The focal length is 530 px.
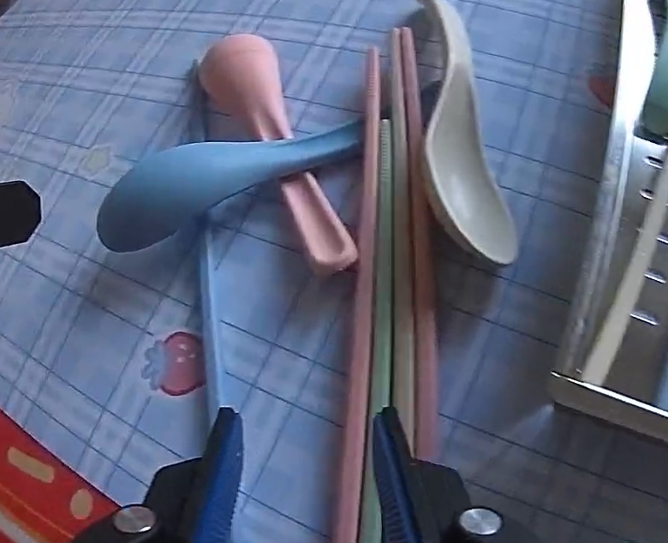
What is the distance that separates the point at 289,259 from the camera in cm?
19.2

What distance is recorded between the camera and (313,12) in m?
0.244

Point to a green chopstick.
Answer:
(375, 402)

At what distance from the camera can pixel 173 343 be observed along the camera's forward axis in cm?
18.8

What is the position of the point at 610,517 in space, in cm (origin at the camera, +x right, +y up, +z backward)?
(8.7, -7.5, -13.5)

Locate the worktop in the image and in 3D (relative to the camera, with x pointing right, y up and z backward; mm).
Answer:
(536, 487), at (63, -66, -144)

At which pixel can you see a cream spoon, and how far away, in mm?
[465,163], 180 mm

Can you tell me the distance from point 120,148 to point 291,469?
169mm

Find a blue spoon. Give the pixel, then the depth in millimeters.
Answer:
(171, 197), 178 millimeters

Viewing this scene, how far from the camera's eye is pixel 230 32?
25.1 cm

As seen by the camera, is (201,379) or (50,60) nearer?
(201,379)

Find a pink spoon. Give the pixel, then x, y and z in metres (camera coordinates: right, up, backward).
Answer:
(274, 120), at (-0.024, 0.061, -0.206)

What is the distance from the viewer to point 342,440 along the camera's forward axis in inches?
6.38

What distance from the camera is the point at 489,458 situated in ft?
0.495

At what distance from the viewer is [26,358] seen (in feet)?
0.656

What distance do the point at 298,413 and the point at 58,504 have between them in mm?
106

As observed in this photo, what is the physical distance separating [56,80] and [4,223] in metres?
0.189

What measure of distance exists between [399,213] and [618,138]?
7.7 cm

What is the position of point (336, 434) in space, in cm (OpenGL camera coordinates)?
(0.1, -5.2, -16.4)

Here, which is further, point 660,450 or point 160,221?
point 160,221

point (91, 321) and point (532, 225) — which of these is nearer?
point (532, 225)

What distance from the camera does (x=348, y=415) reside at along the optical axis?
0.157 m
